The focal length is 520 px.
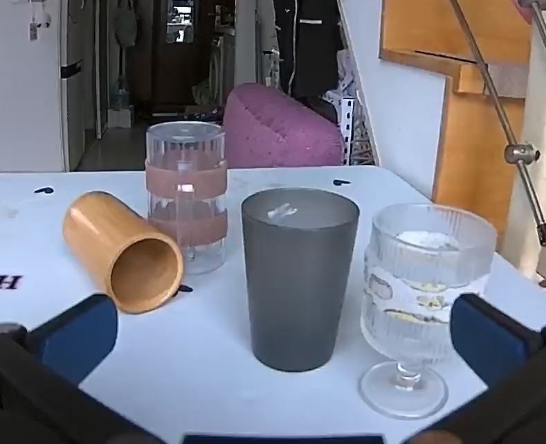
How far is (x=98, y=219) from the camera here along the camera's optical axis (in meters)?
0.416

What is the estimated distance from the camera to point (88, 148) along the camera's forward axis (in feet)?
11.788

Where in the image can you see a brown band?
(187, 181)

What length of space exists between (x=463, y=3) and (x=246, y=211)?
68.3 cm

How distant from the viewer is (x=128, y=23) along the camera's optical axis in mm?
4196

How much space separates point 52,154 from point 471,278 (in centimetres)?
301.3

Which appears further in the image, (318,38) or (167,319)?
(318,38)

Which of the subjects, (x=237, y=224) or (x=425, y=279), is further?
(x=237, y=224)

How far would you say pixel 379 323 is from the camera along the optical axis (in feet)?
0.924

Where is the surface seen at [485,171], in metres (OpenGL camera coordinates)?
(0.287, 0.064, -0.653)

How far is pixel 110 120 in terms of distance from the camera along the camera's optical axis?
13.825ft

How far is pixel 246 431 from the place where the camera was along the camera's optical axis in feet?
0.953

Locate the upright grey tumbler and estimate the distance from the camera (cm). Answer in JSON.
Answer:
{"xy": [298, 279], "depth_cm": 31.3}

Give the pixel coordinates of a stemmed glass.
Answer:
(416,300)

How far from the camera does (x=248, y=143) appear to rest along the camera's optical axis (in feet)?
3.870

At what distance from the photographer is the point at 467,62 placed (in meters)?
0.599

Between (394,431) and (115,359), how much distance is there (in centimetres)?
19.5

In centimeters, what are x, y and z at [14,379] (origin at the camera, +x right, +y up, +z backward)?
(-3.9, -2.5, -6.9)

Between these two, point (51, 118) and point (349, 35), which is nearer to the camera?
point (349, 35)

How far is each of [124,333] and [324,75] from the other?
0.884m
